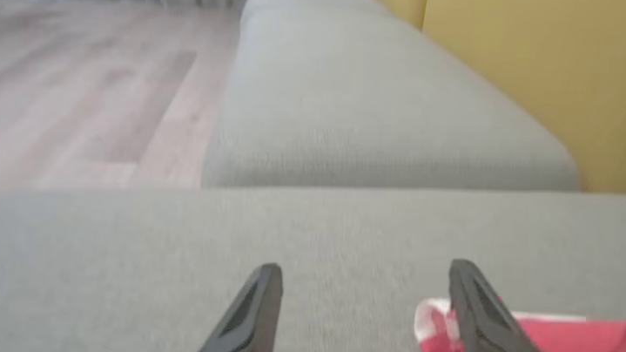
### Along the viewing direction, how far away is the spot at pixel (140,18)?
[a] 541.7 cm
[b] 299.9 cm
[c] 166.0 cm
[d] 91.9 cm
b

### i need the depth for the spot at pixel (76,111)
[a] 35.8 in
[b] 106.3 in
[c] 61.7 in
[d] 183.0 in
c

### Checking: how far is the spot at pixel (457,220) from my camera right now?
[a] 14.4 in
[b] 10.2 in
a

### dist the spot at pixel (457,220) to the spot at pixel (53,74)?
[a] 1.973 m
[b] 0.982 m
a

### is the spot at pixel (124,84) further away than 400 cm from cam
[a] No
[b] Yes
a

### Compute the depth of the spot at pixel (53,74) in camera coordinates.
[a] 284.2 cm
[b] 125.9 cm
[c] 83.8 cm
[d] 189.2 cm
d

